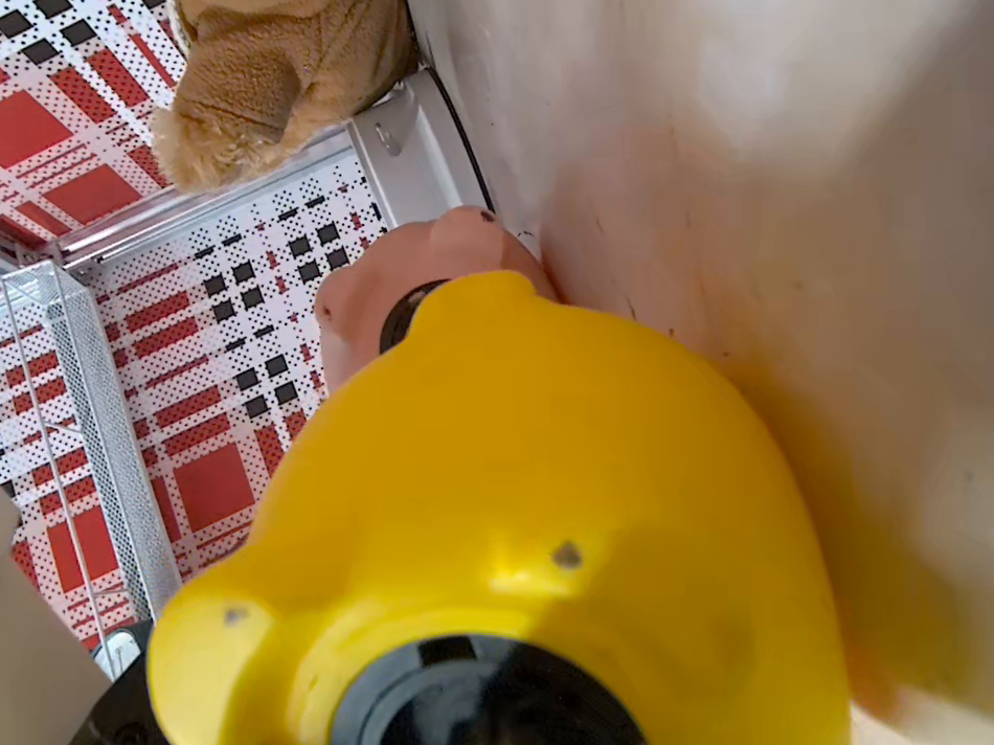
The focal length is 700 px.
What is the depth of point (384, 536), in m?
0.092
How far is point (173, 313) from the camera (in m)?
0.793
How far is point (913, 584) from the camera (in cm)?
9.9
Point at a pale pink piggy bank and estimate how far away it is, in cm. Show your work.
Location: (368, 300)
Endpoints: (319, 327), (522, 243)
Span in pixels = sqrt((522 - 319)^2 + (327 - 243)^2) = 220 px
Actual span: about 7.9 cm
Distance from the camera = focal length * actual span / span in pixels = 700 * 7.9 / 220 = 25.1 cm
